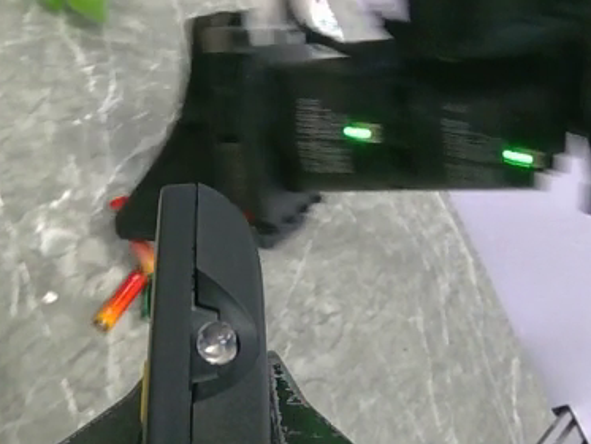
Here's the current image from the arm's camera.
Report the depth value at the spot at pixel (45, 7). In mm, please. -> 401
Does the spot at pixel (427, 62) fall at a range of less than 150 mm from the camera? -> no
Camera distance of the spot at pixel (292, 184)? In mm, please. -> 268
Is the spot at pixel (343, 10) out past 500 mm from the camera? -> yes
Checking: how far is the spot at pixel (457, 145) from my camera right now? In mm, please. -> 236
Depth to the spot at pixel (569, 346), please. In mm, please. -> 766
I'm checking: the spot at pixel (30, 427) further than 100 mm from the camera? -> yes
Please estimate how far the spot at pixel (427, 62) lies from the spot at pixel (292, 184). In mm, please. -> 72
